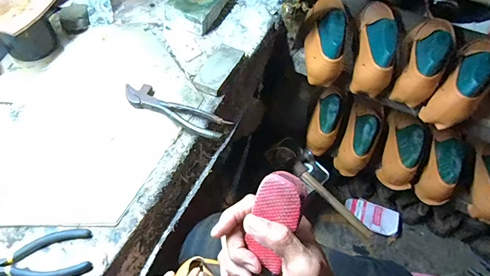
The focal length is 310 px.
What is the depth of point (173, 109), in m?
0.493
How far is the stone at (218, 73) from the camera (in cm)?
55.2
